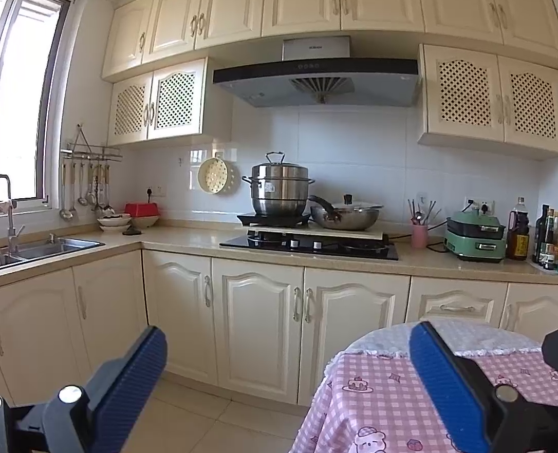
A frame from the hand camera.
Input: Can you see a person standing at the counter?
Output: No
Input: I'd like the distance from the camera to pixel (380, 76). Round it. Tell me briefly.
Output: That's 1.1 m.
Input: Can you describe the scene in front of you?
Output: I see a kitchen with cream cabinets above and below a long counter, and a sink near a window on the left. Cookware sits on the hob under a dark range hood, with a green appliance and some bottles to the right. In the foreground is a table covered with a pink checked cloth.
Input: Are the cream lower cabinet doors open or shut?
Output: Shut
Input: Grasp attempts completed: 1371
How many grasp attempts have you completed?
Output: 1371 grasp attempts
